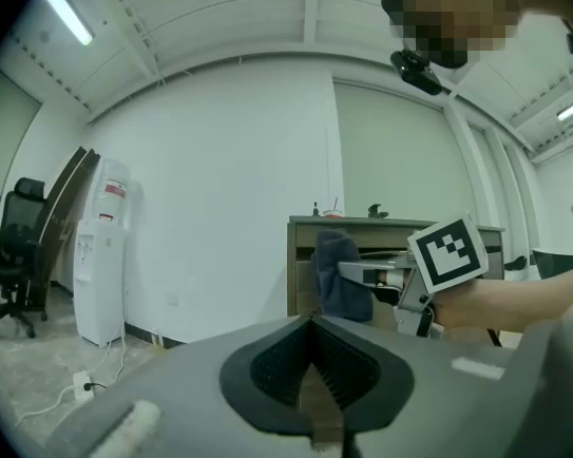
[request] i need the depth for the surface at (x=186, y=291)
Give it in cm. Tell me briefly.
[reply] I'd estimate 86.8cm.
[request] i need the depth for the surface at (x=256, y=308)
Give it in cm. Tell me briefly.
[reply] I'd estimate 83.1cm.
[request] i need the depth for the surface at (x=433, y=150)
Give it in cm. Tell me briefly.
[reply] I'd estimate 109.5cm.
[request] i need the depth for the surface at (x=433, y=112)
Give it in cm. Tell me briefly.
[reply] I'd estimate 119.6cm.
[request] i need the depth for the surface at (x=370, y=135)
Give it in cm. Tell me briefly.
[reply] I'd estimate 115.9cm.
